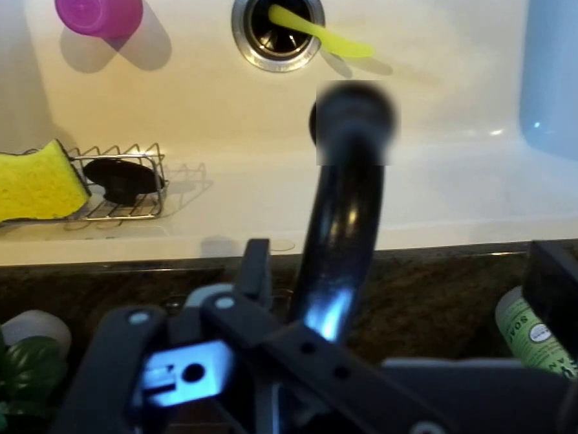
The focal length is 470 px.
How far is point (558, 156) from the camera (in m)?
0.542
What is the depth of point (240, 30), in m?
0.579
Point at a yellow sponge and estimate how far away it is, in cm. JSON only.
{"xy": [22, 184], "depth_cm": 47.8}
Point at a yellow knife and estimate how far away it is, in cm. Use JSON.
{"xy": [336, 38], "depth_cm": 56.2}
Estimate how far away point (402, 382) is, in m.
0.091
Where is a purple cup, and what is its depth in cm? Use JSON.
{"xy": [97, 4], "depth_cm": 48.3}
